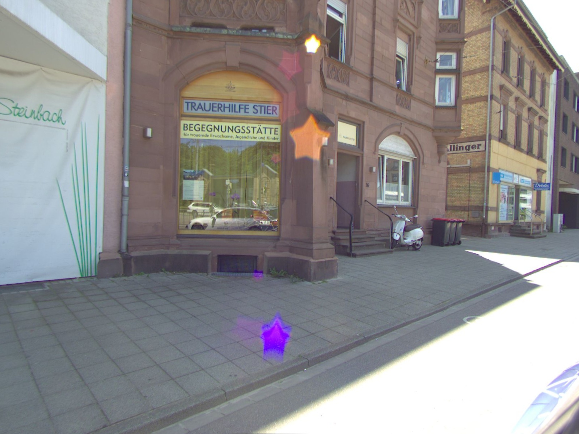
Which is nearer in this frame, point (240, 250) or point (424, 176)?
point (240, 250)

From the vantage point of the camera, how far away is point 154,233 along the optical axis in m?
6.76

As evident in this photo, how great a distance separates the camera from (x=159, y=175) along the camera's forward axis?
6796 millimetres

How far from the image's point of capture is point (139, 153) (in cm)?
647

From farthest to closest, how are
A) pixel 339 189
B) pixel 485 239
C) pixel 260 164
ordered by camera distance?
pixel 485 239
pixel 339 189
pixel 260 164

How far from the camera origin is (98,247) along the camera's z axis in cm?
602

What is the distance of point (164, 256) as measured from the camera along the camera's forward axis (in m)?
6.68

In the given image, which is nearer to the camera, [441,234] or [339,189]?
[339,189]

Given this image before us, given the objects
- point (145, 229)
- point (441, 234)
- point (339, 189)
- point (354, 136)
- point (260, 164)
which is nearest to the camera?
point (145, 229)

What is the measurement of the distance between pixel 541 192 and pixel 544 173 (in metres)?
1.47

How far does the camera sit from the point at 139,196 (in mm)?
6505

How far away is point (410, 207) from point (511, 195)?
14.5m

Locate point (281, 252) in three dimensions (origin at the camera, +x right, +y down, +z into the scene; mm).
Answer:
(-166, 680, 7180)

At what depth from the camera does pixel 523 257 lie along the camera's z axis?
12.0 meters

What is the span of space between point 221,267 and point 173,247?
103 cm

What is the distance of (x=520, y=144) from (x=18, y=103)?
26623 millimetres

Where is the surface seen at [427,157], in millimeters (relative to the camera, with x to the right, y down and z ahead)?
(5392, -2258, 14576)

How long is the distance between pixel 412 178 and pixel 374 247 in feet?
15.8

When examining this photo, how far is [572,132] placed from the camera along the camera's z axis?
114 feet

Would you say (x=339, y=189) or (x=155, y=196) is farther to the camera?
(x=339, y=189)

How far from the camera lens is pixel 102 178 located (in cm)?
602

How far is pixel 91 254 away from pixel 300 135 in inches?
172

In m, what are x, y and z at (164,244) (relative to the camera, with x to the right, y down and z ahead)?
(-2.43, 0.51, 6.80)
